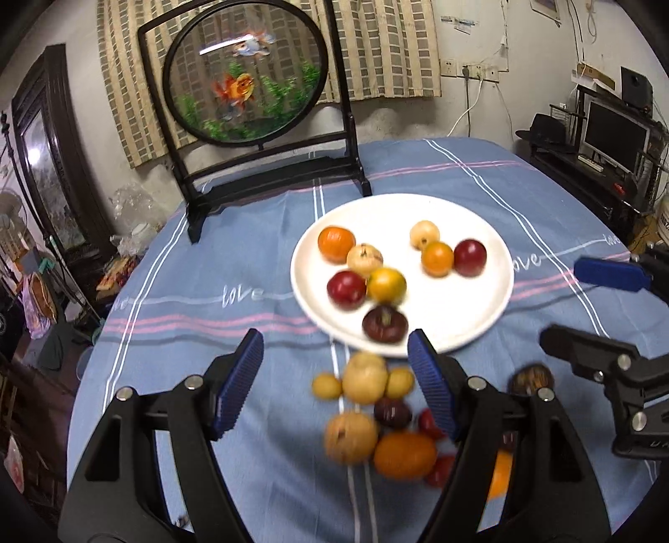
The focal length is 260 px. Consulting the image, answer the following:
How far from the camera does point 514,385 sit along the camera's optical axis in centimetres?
16.1

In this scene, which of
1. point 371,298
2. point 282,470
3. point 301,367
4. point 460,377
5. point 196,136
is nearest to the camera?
point 460,377

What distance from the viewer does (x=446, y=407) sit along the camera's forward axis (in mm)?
69

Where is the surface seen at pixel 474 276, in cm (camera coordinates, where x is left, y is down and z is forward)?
(-16.1, 1.4, 26.5)

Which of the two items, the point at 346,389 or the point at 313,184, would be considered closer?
the point at 346,389

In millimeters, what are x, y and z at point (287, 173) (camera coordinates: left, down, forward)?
(91, -177, 472)

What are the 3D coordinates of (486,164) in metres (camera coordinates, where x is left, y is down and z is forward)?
(-0.329, -0.216, 0.453)

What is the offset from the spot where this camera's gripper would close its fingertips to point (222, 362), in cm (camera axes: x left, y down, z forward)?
(4.2, 0.2, -4.6)

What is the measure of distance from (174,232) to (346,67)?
0.824 m

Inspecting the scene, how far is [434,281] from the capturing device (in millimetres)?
273

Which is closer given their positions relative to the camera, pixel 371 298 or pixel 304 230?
pixel 371 298

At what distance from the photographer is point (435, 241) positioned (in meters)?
0.270

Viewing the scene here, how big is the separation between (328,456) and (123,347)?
0.303m

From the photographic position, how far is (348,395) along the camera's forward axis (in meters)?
0.183

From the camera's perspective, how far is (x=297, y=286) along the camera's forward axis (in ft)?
0.862

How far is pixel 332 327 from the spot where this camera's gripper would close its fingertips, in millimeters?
93

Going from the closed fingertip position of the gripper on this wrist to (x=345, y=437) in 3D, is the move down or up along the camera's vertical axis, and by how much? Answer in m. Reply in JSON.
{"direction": "down", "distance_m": 0.087}

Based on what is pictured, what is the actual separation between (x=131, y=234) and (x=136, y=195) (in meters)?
0.206

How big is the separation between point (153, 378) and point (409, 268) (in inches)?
13.11

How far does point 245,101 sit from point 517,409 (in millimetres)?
503

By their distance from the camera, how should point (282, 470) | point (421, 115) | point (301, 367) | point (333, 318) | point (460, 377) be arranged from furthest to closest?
1. point (421, 115)
2. point (333, 318)
3. point (301, 367)
4. point (282, 470)
5. point (460, 377)

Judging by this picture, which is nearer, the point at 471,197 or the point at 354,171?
the point at 471,197

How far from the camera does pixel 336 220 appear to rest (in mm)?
351

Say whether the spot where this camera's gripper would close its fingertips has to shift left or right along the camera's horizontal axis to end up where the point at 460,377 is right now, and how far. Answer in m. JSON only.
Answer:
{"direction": "right", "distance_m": 0.045}

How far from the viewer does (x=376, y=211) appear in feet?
1.187

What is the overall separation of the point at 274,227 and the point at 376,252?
198mm

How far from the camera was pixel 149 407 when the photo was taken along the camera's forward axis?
61 millimetres
